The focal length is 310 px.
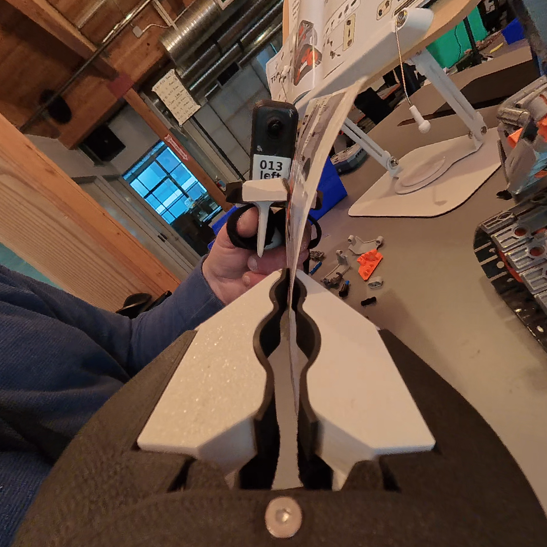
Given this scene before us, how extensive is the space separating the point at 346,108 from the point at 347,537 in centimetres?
11.0

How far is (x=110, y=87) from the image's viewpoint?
4.821 m

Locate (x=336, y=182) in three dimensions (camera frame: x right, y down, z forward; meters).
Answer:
(0.122, -0.167, 0.600)

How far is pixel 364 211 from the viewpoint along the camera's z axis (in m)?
0.490

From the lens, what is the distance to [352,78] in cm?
36.3

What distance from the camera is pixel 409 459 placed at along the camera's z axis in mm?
57

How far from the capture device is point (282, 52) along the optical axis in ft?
1.725

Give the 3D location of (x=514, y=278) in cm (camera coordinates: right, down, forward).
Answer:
(17.5, 0.5, 21.7)

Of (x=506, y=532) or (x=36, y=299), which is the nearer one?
(x=506, y=532)

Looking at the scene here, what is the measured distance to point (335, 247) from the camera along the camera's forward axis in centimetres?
46.9

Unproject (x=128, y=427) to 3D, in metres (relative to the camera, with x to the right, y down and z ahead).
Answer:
(-0.031, 0.033, 0.066)

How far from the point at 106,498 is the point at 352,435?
47mm

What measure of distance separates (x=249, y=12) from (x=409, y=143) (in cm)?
558.8

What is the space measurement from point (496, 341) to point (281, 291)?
0.165m

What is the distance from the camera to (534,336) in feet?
0.580

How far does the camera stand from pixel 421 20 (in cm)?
28.2

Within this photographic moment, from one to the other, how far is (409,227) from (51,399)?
1.320ft

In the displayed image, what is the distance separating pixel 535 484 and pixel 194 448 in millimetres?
165

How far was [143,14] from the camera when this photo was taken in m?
4.554
